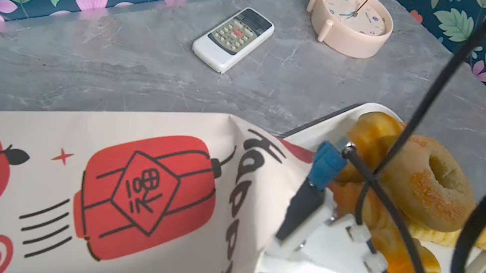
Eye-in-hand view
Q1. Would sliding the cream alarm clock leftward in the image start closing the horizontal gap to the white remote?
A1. yes

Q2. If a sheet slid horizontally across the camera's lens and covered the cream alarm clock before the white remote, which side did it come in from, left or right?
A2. right

